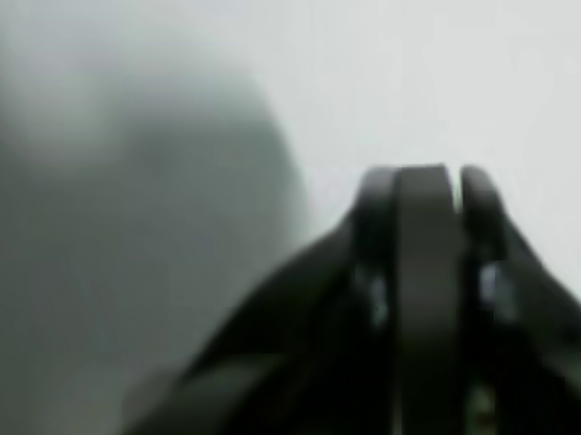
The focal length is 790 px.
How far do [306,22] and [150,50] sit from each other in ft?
0.14

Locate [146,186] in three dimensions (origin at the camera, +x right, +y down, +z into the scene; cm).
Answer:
(-3.5, -0.8, 20.9)

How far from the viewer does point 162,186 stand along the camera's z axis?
207 mm

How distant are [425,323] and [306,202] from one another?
10.4cm

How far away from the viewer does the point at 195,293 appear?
0.664 feet

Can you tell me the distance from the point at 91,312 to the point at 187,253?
3.0 cm

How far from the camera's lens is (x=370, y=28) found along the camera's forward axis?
19.2cm

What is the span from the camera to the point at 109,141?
213 mm

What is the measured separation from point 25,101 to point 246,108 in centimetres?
6.0

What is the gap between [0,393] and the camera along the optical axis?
218 mm

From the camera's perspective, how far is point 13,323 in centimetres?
21.8

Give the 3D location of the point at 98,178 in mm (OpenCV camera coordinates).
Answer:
(-48, -10, 213)

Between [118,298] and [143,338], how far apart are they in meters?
0.01

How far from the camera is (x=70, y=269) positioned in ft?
0.70

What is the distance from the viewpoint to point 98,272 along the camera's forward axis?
21.1 centimetres

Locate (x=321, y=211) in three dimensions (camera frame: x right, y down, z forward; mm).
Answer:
(8, -1, 192)

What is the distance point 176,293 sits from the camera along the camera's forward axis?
0.670 ft
